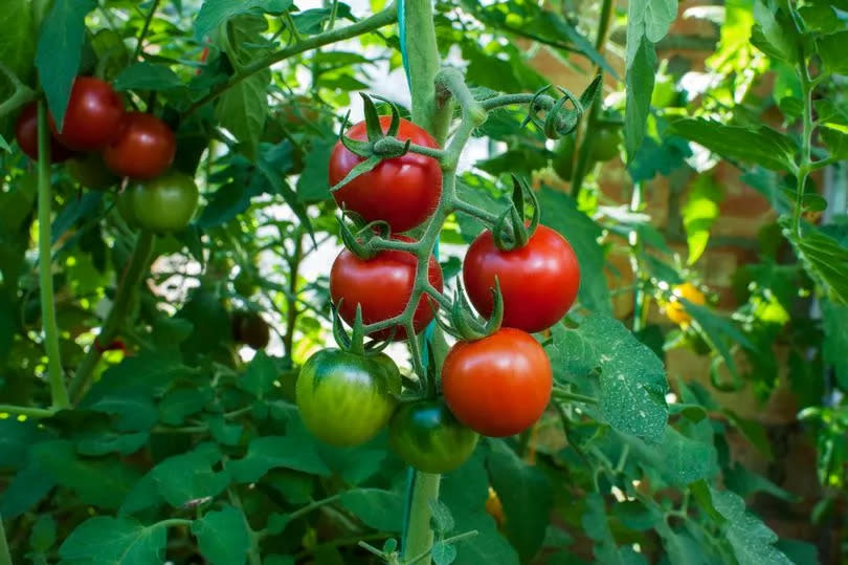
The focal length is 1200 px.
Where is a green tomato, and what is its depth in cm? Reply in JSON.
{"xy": [347, 395], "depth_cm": 60.1}
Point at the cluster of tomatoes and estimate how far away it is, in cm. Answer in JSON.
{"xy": [469, 368], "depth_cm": 58.9}
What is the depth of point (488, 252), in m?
0.612
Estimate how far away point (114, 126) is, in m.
0.920
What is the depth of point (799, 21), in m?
0.734
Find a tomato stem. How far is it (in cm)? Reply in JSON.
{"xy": [46, 270], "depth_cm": 89.4}
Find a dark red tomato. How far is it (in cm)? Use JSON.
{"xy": [389, 180], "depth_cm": 59.4}
